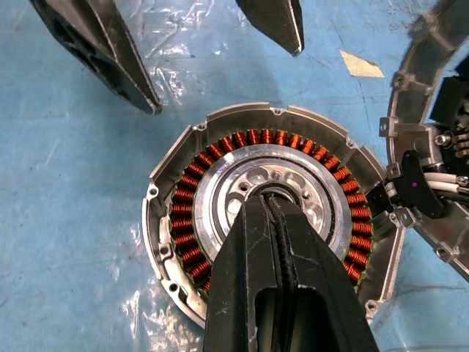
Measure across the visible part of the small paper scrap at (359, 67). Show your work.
Physical span ≈ 2.6 cm
Opposite edges: (344, 61), (382, 77)
Apparent span = √((382 − 344)² + (77 − 61)²) = 41 px
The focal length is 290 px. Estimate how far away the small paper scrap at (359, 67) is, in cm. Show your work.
Depth = focal length × physical span / apparent span = 290 × 2.6 / 41 = 18.4 cm
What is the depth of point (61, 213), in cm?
12.0
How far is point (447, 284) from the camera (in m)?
0.121
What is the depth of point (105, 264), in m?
0.112
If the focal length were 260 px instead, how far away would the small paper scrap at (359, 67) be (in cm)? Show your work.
Depth = focal length × physical span / apparent span = 260 × 2.6 / 41 = 16.5 cm
